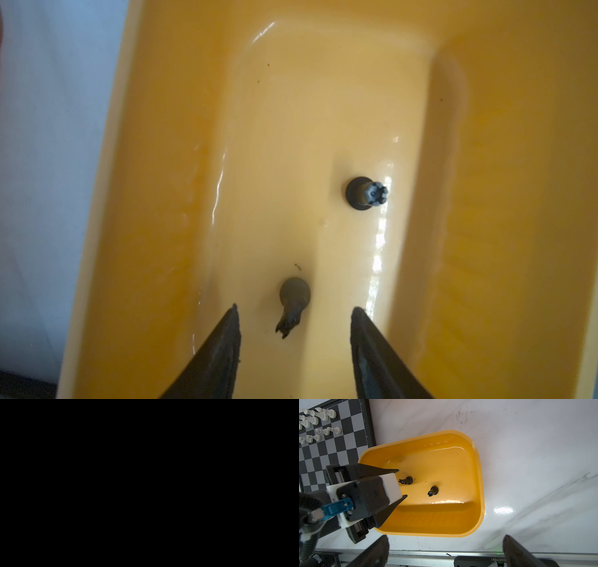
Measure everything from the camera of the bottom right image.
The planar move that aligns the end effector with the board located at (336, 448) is 28.4 centimeters left and 0.6 centimeters up.
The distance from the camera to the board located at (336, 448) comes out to 30.9 centimeters.
